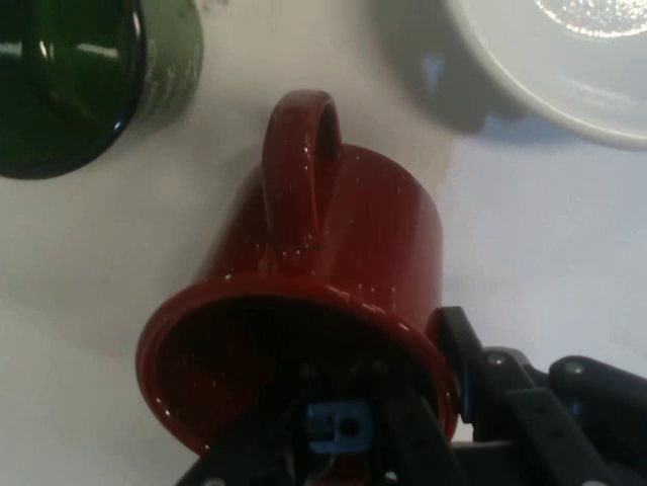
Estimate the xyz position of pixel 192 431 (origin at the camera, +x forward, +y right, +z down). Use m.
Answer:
(0.176, -0.038, 0.054)

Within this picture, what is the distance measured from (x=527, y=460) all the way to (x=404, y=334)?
4.1cm

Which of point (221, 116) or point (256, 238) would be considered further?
point (221, 116)

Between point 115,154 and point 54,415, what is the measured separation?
5.81 inches

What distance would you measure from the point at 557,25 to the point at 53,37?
0.20 metres

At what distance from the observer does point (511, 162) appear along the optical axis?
10.12 inches

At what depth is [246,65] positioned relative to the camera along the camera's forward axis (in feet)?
0.85

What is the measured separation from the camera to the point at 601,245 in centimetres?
26.3

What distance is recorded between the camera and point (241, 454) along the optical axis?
113 millimetres

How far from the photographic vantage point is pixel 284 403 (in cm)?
13.0

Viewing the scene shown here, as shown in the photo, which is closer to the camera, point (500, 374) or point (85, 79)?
point (500, 374)

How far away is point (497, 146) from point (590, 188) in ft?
0.14

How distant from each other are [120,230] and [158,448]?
119 mm

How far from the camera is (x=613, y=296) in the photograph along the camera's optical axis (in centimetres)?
26.8

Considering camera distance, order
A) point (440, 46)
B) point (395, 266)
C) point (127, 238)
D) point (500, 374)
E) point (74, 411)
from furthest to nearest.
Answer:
point (74, 411) > point (127, 238) > point (440, 46) > point (395, 266) > point (500, 374)

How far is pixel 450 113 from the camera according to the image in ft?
0.83

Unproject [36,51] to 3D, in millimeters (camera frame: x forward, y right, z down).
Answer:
(260, -121, -81)

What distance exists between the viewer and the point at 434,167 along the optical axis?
262mm

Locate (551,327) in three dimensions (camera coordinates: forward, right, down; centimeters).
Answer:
(27.6, 10.2, 3.8)

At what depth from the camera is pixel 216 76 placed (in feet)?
0.86

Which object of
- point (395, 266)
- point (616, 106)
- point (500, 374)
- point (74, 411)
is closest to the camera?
point (500, 374)

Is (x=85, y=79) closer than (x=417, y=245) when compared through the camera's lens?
No

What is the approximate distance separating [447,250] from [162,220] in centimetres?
13.2
